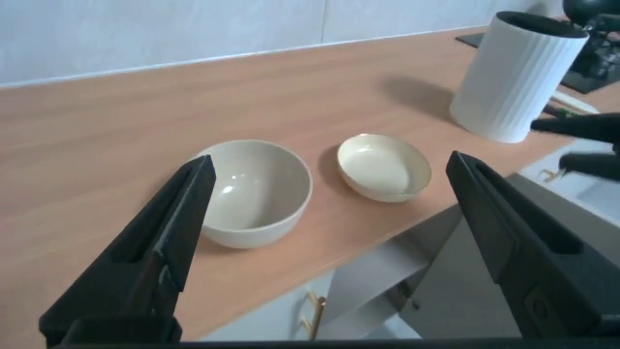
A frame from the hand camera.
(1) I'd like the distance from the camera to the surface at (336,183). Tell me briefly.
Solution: Approximately 0.423 m.
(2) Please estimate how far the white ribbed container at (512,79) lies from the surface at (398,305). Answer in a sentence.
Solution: It's about 0.706 m.
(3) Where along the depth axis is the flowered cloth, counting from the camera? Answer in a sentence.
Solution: I can't find the flowered cloth in this picture.
